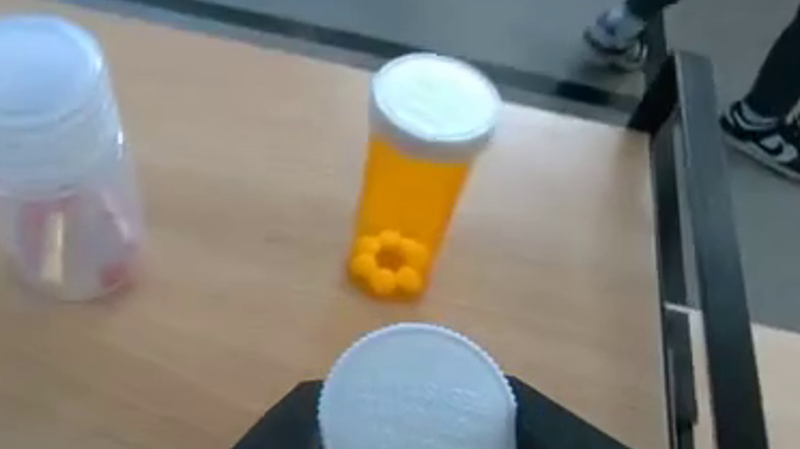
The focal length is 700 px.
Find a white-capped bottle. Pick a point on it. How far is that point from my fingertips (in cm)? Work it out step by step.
Where the fingertips would meet: pixel (415, 407), depth ≈ 10.9 cm
White-capped bottle: pixel (418, 424), depth ≈ 9.1 cm
Forward = object depth − fingertip depth = 9.1 − 10.9 = -1.8 cm
Right of the fingertips ≈ -0.1 cm
Down from the fingertips ≈ -0.1 cm
Total distance = √(forward² + right² + down²) = √((-1.8)² + (-0.1)² + (-0.1)²) = 1.8 cm
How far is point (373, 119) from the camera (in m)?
0.139
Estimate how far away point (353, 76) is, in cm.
23.5
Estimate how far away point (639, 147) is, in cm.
22.7
